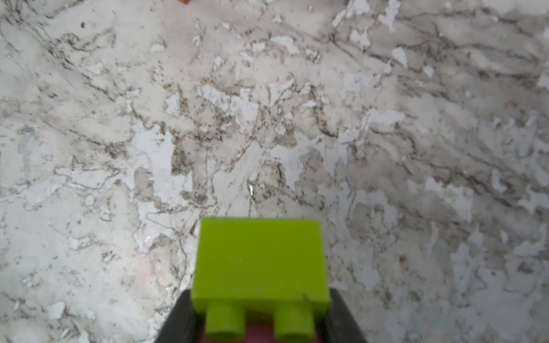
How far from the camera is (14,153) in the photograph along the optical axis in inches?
6.36

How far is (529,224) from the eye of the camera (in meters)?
0.152

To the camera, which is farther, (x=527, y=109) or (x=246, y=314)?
(x=527, y=109)

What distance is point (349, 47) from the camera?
0.155m

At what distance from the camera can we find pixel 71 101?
16.0cm

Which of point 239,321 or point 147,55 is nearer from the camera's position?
point 239,321

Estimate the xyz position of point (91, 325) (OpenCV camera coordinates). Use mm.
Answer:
(-85, 66, 159)

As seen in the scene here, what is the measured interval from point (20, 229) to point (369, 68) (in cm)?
18.5

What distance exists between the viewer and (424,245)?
15.4 cm

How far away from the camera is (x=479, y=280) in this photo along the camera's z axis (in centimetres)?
15.3

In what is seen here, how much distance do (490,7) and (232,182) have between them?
0.462 feet

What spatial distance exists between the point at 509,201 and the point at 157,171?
6.14 inches

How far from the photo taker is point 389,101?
0.154m

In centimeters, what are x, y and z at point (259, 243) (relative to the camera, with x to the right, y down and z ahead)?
(-0.4, 1.6, 8.7)

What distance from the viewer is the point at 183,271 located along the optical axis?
6.20 inches

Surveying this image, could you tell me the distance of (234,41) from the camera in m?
0.157

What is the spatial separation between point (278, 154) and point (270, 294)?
0.083 m

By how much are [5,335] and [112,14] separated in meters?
0.155

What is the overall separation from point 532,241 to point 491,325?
0.121 feet

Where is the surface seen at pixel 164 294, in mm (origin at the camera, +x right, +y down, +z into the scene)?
(-51, 51, 158)

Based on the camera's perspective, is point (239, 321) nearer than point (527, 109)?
Yes
